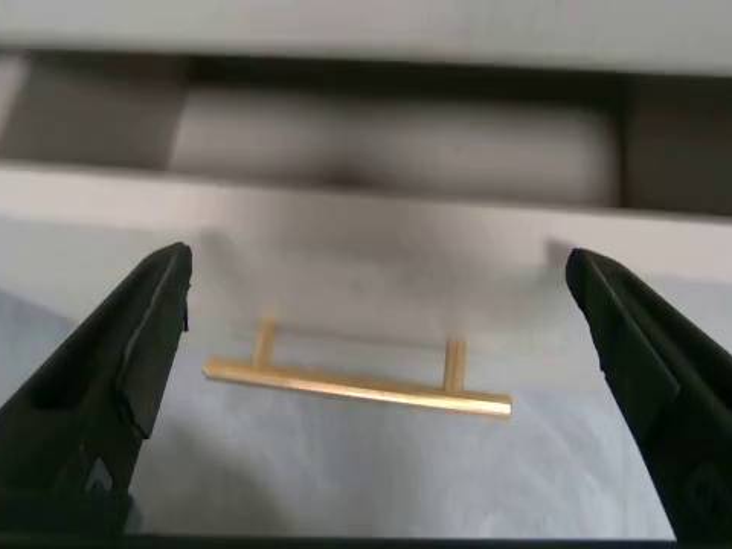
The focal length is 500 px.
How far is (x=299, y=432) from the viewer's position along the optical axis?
64.2cm

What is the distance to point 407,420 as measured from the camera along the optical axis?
64.2cm

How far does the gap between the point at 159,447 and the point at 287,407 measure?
17.4 centimetres

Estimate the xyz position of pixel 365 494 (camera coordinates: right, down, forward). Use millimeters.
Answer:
(-2, 273, 617)

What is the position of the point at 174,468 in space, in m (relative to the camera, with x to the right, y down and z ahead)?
(-0.246, 0.250, 0.629)

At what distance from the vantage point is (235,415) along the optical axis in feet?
2.119

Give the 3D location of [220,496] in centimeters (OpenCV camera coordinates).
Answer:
(-18.3, 27.9, 61.7)

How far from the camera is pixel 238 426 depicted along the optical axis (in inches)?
25.28

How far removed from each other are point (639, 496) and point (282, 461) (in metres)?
0.435

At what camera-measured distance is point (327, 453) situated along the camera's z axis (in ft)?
2.077

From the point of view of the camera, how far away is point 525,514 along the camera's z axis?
60.5 cm

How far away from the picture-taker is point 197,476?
2.047ft

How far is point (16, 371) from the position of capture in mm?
679

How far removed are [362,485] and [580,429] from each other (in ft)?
0.926

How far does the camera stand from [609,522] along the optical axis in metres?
0.599

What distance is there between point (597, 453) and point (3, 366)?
808mm

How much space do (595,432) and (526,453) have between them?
9.0 centimetres

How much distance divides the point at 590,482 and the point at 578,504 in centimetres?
3.0
